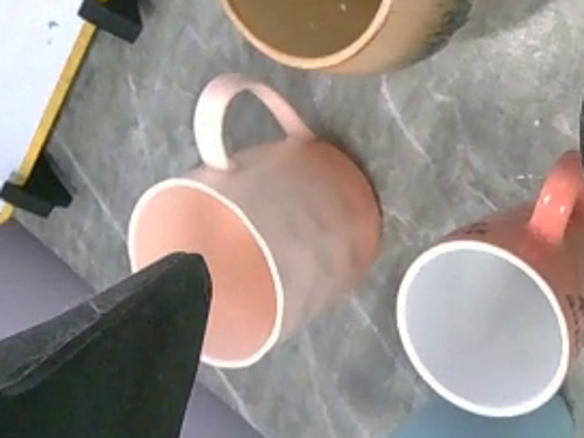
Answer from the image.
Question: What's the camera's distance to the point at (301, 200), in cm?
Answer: 37.5 cm

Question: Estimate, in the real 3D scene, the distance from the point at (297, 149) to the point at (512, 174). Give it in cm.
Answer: 10.2 cm

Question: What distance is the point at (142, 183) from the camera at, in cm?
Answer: 52.1 cm

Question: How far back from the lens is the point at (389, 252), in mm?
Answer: 426 mm

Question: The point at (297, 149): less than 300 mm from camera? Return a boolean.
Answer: false

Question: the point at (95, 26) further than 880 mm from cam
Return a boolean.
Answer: false

